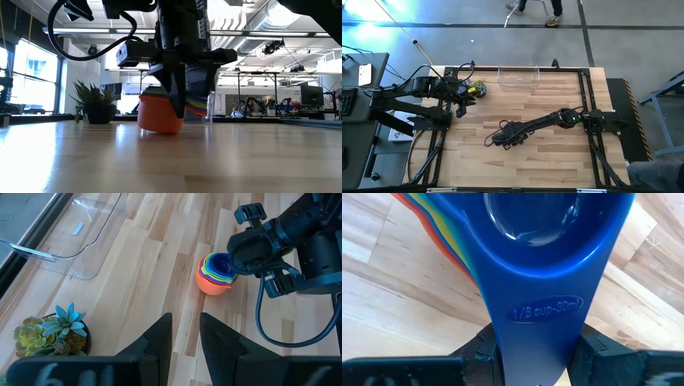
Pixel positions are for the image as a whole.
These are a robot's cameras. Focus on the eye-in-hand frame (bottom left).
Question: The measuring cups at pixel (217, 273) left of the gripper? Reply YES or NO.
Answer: NO

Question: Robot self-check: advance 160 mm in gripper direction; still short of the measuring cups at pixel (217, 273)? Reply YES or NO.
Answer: YES

